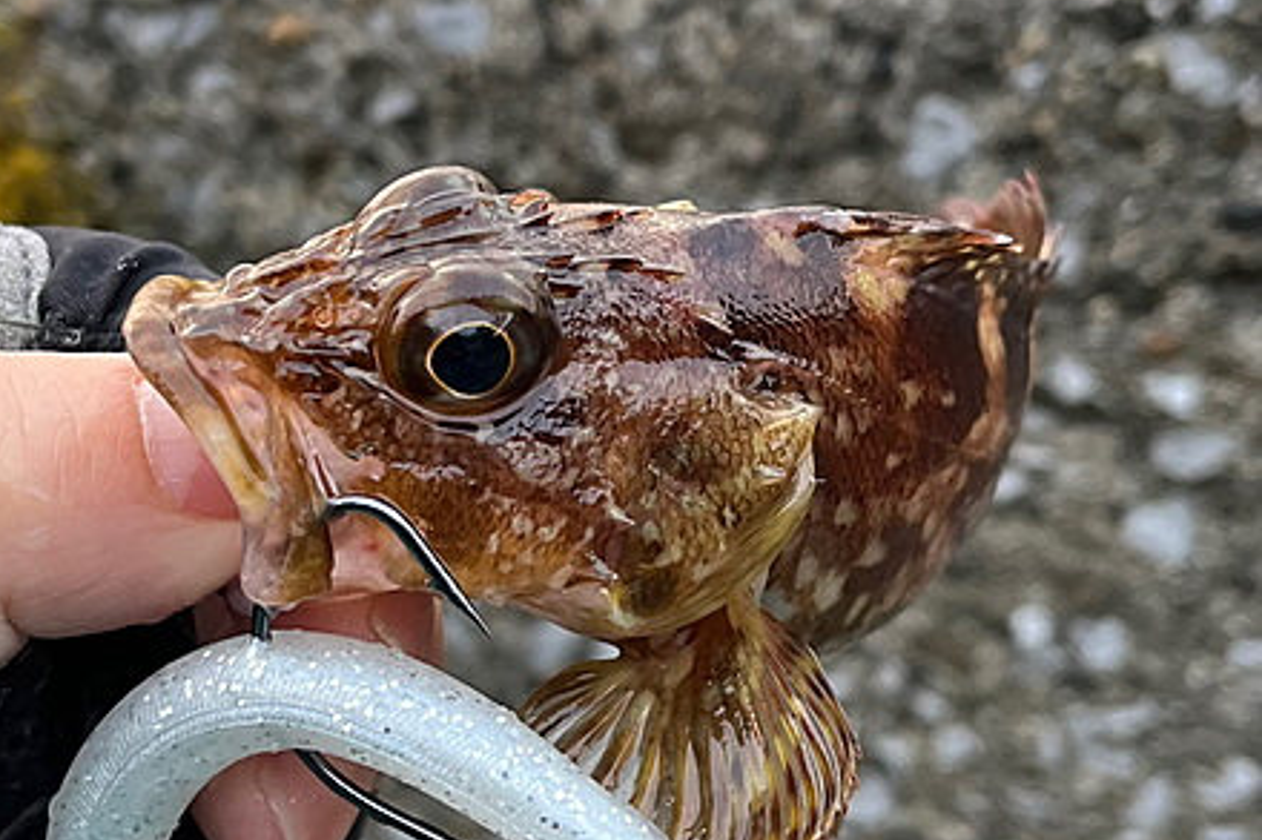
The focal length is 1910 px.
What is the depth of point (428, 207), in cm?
17.5
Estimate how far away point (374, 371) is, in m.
0.168
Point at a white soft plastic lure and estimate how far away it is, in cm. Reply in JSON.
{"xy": [337, 723], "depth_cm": 16.5}
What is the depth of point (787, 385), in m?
0.182
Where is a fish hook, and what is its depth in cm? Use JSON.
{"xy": [374, 801], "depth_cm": 17.7}
